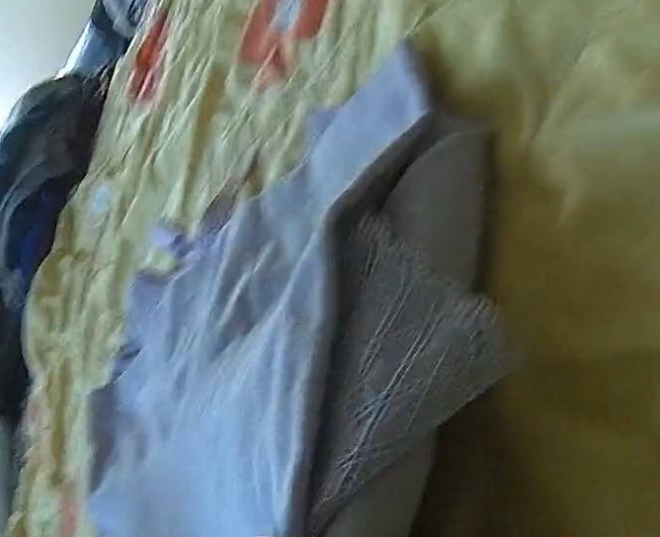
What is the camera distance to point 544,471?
0.142 m

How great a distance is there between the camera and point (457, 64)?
0.205 meters

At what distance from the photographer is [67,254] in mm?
781

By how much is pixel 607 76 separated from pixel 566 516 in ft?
0.310

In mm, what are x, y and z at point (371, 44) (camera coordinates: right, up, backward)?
(15, 80, -256)

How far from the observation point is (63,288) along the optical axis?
0.741 meters

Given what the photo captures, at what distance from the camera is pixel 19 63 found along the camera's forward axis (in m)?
2.160

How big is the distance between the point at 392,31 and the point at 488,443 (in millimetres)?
150

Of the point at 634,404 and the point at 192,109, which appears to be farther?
the point at 192,109

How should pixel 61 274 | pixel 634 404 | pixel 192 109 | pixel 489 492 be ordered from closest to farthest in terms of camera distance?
pixel 634 404
pixel 489 492
pixel 192 109
pixel 61 274

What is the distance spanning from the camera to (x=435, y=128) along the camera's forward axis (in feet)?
0.623

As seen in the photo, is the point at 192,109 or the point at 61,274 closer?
the point at 192,109

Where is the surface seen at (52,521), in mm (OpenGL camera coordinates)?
(-246, -217, -589)

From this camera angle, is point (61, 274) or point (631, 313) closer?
point (631, 313)

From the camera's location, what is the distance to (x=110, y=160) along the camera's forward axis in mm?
705

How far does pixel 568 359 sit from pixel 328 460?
0.056m

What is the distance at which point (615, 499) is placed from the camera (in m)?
0.124

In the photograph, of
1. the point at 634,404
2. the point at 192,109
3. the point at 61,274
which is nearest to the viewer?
the point at 634,404

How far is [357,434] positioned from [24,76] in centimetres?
235.8

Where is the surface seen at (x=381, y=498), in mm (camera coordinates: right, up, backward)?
(9, -38, -118)

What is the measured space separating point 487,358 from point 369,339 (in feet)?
0.073

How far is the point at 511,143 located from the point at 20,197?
75.6 cm

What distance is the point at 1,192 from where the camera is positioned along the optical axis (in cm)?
83.7
